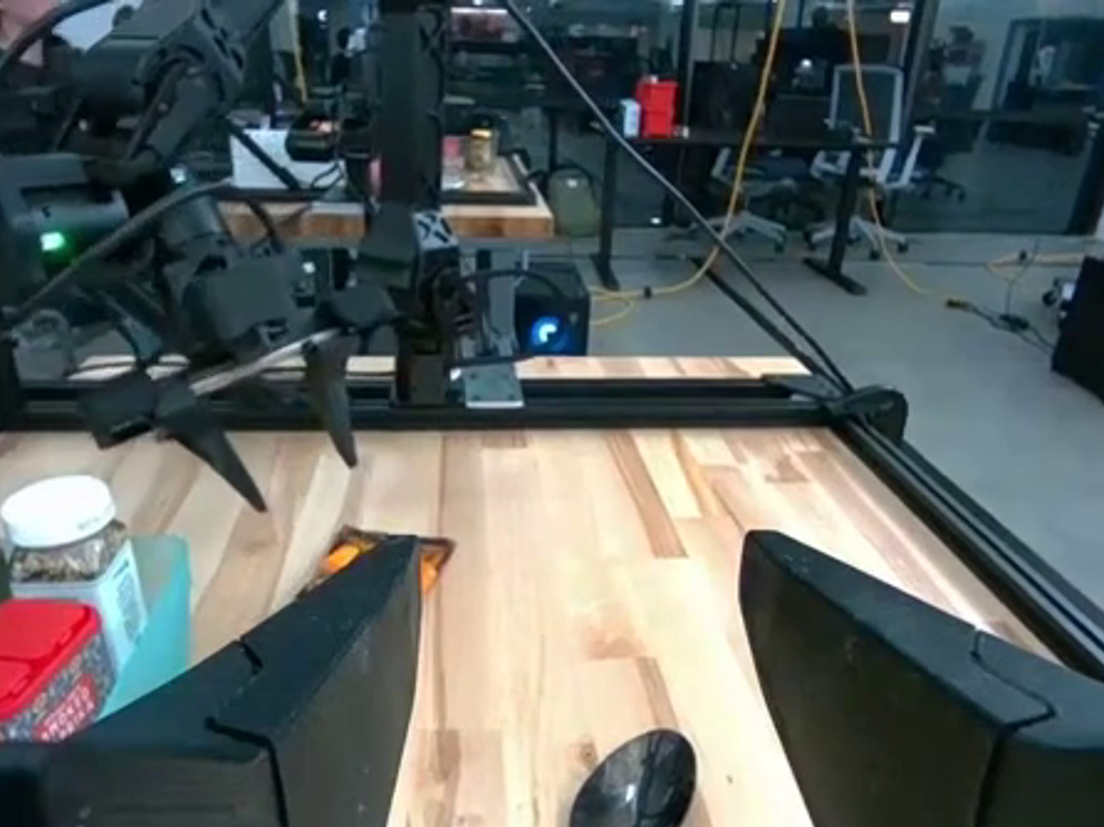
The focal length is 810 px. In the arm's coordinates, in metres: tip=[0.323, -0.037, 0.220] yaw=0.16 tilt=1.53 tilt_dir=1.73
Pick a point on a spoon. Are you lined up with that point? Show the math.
Spoon: at (634, 796)
Where the gripper would land if it went straight down: below the picture
Offset right in the picture ≈ 0.037 m
Offset up in the picture ≈ 0.166 m
Picture right, in the arm's axes = (cos(yaw), sin(yaw)) = (cos(0.16), sin(0.16)) = (0.987, 0.159)
Picture up, in the arm's axes = (-sin(yaw), cos(yaw)) = (-0.159, 0.987)
Move = offset right × picture right + offset up × picture up = 0.037 × (0.987, 0.159) + 0.166 × (-0.159, 0.987) = (0.010, 0.170) m
New position = tip + move = (0.323, -0.037) + (0.010, 0.170) = (0.333, 0.133) m
Length of the move = √(0.010² + 0.170²) = 0.170 m
Lined up (within 0.02 m)? 0.170 ≥ 0.02, so no
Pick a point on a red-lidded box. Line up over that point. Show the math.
Red-lidded box: at (18, 682)
Where the gripper would land if it went straight down: below the picture
Offset right in the picture ≈ -0.202 m
Offset up in the picture ≈ 0.151 m
Picture right, in the arm's axes = (cos(yaw), sin(yaw)) = (cos(0.16), sin(0.16)) = (0.987, 0.159)
Picture up, in the arm's axes = (-sin(yaw), cos(yaw)) = (-0.159, 0.987)
Move = offset right × picture right + offset up × picture up = -0.202 × (0.987, 0.159) + 0.151 × (-0.159, 0.987) = (-0.223, 0.117) m
New position = tip + move = (0.323, -0.037) + (-0.223, 0.117) = (0.100, 0.080) m
Length of the move = √((-0.223)² + 0.117²) = 0.252 m
Lined up to begin with (within 0.02 m)? 0.252 ≥ 0.02, so no
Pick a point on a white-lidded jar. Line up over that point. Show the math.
White-lidded jar: at (73, 560)
Where the gripper would land if it went straight down: below the picture
Offset right in the picture ≈ -0.211 m
Offset up in the picture ≈ 0.214 m
Picture right, in the arm's axes = (cos(yaw), sin(yaw)) = (cos(0.16), sin(0.16)) = (0.987, 0.159)
Picture up, in the arm's axes = (-sin(yaw), cos(yaw)) = (-0.159, 0.987)
Move = offset right × picture right + offset up × picture up = -0.211 × (0.987, 0.159) + 0.214 × (-0.159, 0.987) = (-0.242, 0.178) m
New position = tip + move = (0.323, -0.037) + (-0.242, 0.178) = (0.081, 0.141) m
Length of the move = √((-0.242)² + 0.178²) = 0.300 m
Lined up to begin with (within 0.02 m)? 0.300 ≥ 0.02, so no
